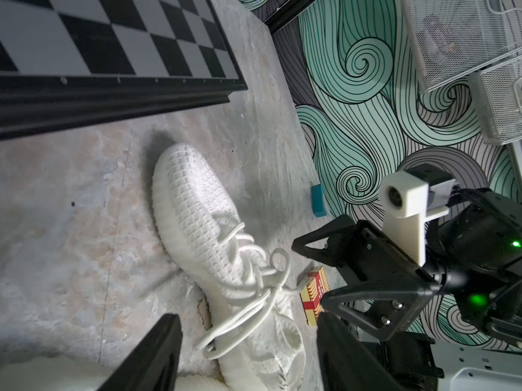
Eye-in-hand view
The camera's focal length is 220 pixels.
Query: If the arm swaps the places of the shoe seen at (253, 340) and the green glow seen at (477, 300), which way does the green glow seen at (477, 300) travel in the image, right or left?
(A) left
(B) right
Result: A
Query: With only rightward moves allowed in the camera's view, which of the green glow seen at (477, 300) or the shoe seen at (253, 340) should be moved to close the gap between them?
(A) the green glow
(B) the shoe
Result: B
